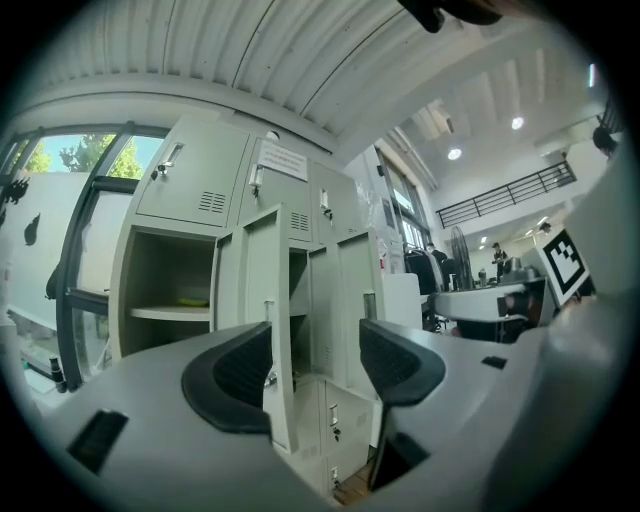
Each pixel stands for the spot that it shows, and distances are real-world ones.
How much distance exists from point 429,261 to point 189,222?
2.615 meters

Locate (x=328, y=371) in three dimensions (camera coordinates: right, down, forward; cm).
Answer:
(2.9, 36.1, 38.5)

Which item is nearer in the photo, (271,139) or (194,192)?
(194,192)

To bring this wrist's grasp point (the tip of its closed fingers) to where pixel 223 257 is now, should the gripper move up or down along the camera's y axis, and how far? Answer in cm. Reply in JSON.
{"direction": "up", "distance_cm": 3.9}

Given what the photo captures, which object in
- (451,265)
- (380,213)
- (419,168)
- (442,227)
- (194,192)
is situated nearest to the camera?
(194,192)

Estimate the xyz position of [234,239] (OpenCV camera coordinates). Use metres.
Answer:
(-0.185, -0.027, 0.306)

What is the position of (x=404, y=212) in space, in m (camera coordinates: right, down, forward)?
(2.020, -0.934, 3.234)

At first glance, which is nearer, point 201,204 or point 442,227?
point 201,204

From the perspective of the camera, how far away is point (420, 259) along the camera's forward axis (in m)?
1.944

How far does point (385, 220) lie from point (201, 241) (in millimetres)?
1134

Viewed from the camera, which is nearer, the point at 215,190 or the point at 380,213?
the point at 215,190

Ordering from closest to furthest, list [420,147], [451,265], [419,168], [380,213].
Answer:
[380,213], [451,265], [420,147], [419,168]

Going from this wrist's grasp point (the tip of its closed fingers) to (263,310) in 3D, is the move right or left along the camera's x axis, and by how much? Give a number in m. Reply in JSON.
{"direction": "left", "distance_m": 0.095}

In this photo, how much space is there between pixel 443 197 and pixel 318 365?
6.994 metres

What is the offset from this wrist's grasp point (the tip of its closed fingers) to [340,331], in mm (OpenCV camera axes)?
(50, 161, 266)

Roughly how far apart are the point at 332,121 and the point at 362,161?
0.843 meters

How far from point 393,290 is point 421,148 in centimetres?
548.3

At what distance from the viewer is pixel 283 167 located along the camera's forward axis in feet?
1.789

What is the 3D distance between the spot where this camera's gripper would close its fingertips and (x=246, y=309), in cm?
20.8

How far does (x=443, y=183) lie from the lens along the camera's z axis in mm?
4698

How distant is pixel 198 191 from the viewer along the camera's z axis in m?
0.349

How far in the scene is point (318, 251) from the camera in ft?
1.605

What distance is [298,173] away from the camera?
584 millimetres

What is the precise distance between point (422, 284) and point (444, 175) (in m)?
5.638

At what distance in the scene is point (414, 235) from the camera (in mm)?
3480

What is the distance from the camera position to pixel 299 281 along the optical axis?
587 millimetres

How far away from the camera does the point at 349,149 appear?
1.447 m
